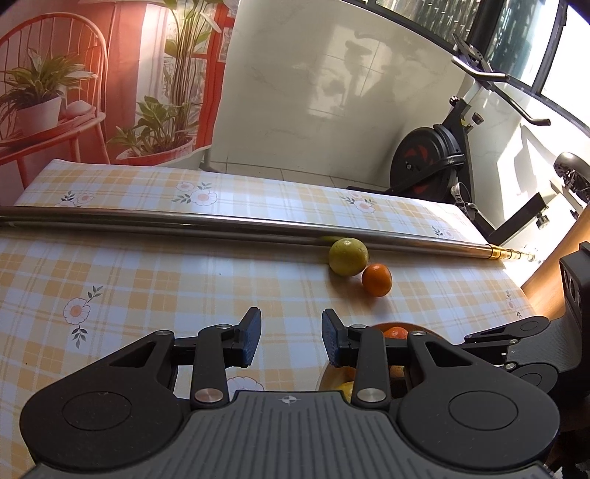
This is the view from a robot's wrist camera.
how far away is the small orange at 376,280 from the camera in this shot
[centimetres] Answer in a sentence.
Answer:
It's 29.6 cm away.
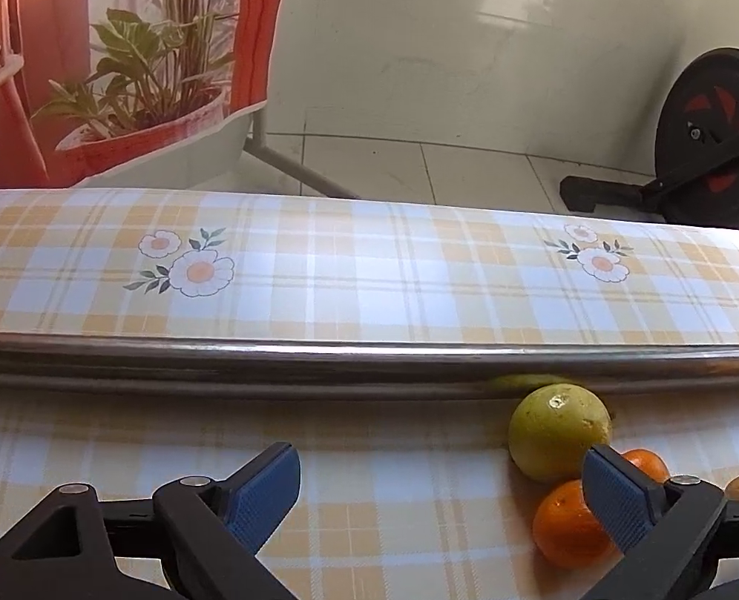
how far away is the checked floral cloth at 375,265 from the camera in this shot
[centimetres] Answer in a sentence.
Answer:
It's 33.0 cm away.
